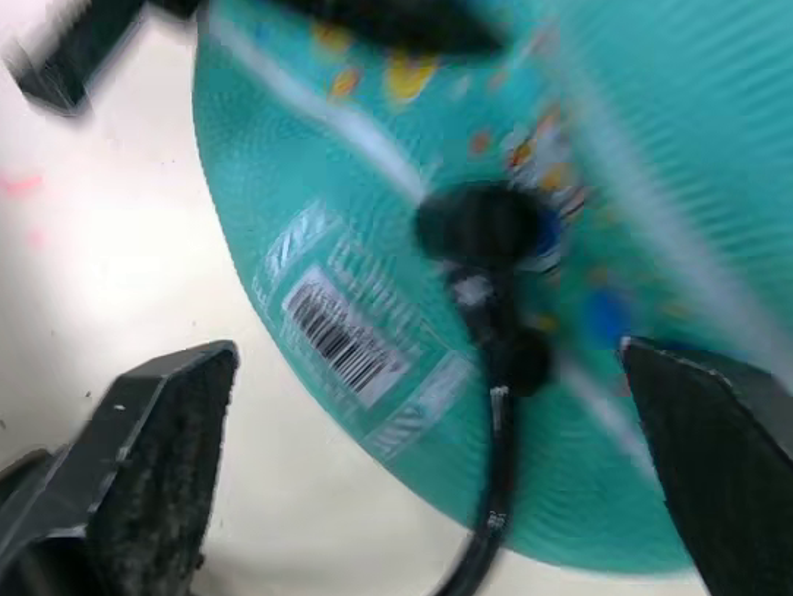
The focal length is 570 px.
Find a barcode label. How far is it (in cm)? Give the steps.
Position in the image: (348, 344)
Edges: (295, 287), (389, 387)
Size in the image = √((389 − 295)² + (387 − 287)²) = 137 px
Physical size ≈ 3.3 cm
Depth = focal length × physical size ÷ size in the image = 570 × 3.3 ÷ 137 = 13.7 cm
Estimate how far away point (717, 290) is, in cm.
8.7
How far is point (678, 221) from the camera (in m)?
0.088
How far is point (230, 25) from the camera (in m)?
0.138
